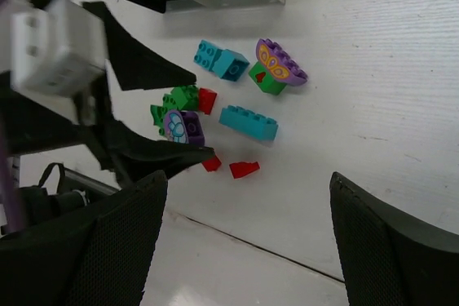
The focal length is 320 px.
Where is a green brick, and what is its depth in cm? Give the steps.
Position in the image: (259, 75)
Endpoints: (251, 68), (280, 92)
Size in pixels = sqrt((280 - 251)^2 + (92 - 68)^2) = 38 px
True size: about 4.3 cm
Distance from the camera = focal length * true size / size in pixels = 320 * 4.3 / 38 = 36.2 cm
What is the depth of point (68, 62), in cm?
18.1
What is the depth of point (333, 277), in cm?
35.0
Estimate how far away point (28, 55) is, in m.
0.169
